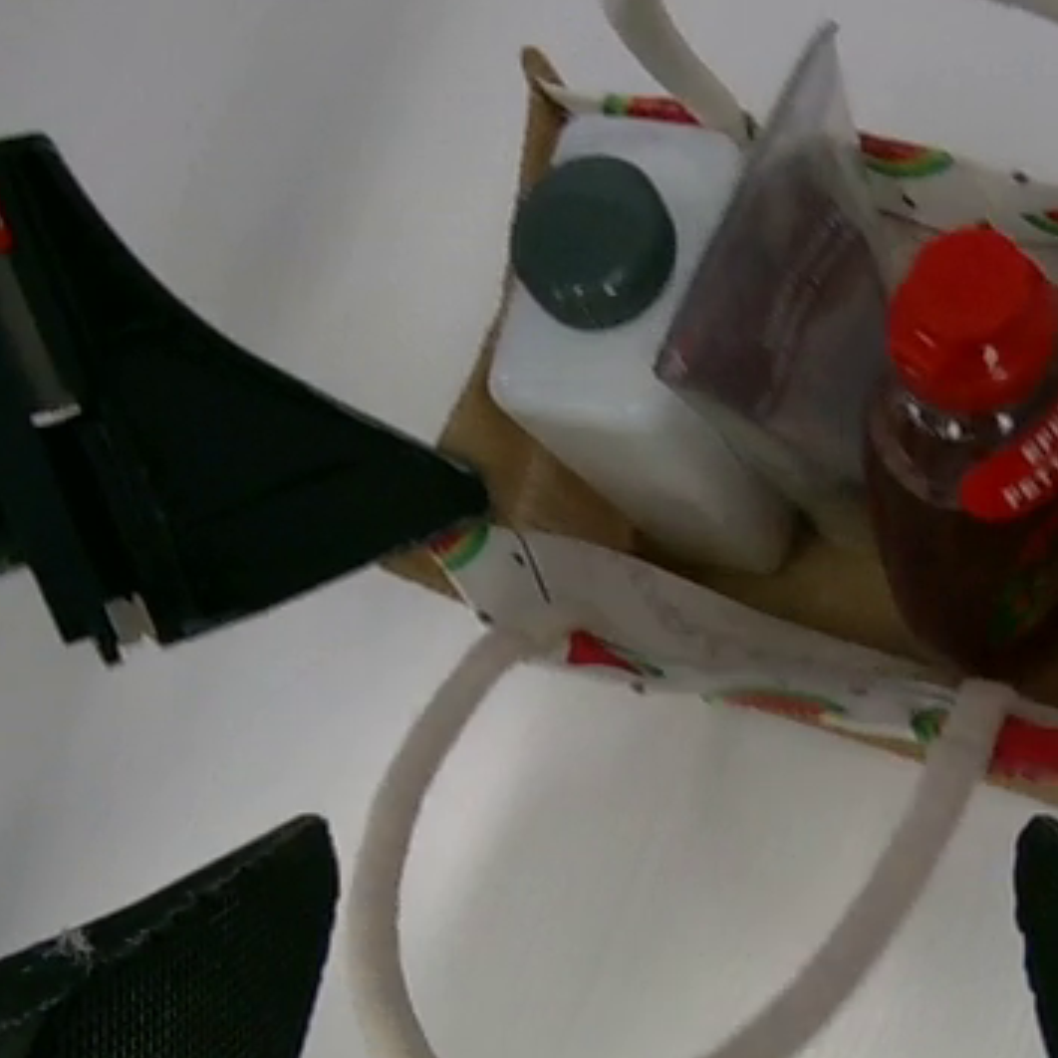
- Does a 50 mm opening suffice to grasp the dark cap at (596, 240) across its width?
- Yes.
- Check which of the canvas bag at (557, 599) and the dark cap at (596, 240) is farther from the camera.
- The canvas bag.
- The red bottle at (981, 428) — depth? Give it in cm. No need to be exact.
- 22 cm.
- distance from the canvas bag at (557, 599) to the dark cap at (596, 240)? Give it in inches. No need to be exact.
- 4 in.
